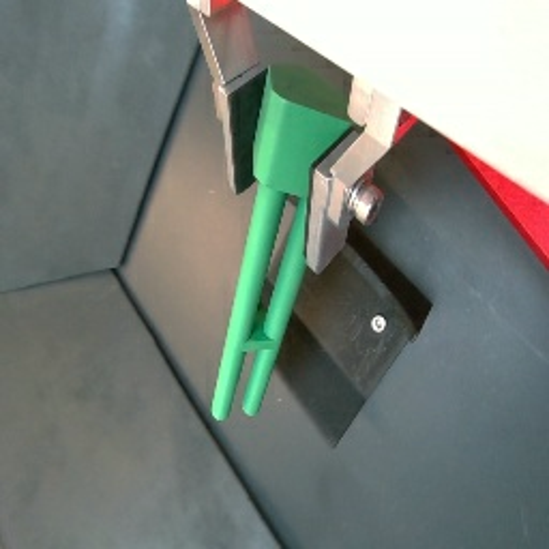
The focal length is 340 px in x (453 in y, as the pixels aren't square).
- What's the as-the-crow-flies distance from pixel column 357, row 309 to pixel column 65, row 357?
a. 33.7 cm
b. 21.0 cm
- a
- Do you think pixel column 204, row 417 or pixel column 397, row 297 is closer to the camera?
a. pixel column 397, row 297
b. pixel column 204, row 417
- a
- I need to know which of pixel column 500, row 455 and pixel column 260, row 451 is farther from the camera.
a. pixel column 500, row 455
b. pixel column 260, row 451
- b
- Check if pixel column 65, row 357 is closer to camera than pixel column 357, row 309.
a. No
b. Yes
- a
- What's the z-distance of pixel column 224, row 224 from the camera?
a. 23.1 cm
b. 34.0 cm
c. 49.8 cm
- b
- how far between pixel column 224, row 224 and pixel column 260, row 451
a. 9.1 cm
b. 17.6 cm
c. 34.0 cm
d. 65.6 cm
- b
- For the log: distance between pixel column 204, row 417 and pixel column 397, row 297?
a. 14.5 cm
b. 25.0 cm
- b
